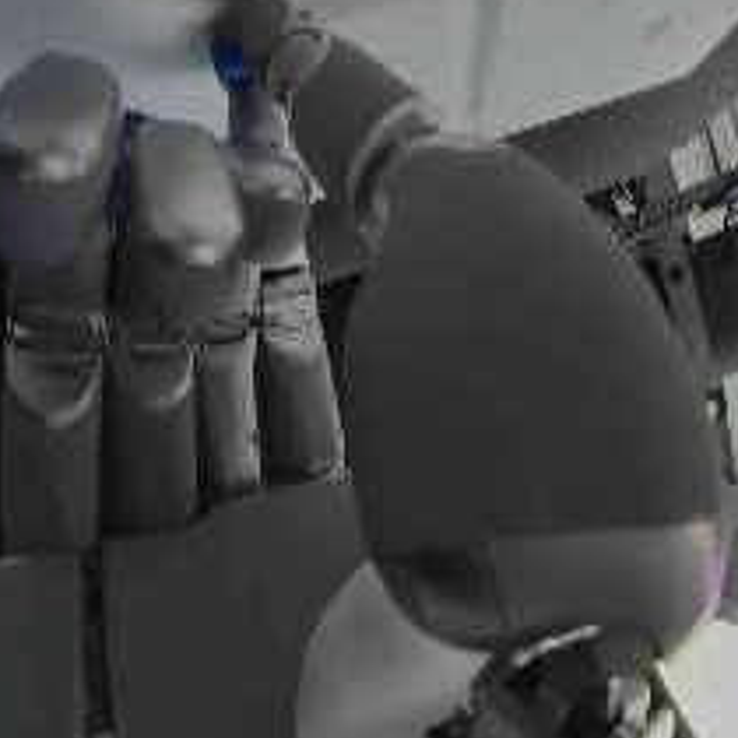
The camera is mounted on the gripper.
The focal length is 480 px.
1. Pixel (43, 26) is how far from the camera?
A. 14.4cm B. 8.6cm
B. 8.6cm
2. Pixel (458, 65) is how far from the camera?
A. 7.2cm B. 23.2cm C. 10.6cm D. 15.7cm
D. 15.7cm
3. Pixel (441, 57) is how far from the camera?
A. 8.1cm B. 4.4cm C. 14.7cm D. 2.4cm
C. 14.7cm
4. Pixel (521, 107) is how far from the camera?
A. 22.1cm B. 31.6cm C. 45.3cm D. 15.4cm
A. 22.1cm
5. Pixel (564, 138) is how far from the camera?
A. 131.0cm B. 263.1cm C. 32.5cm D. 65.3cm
C. 32.5cm
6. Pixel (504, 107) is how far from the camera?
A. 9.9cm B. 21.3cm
B. 21.3cm
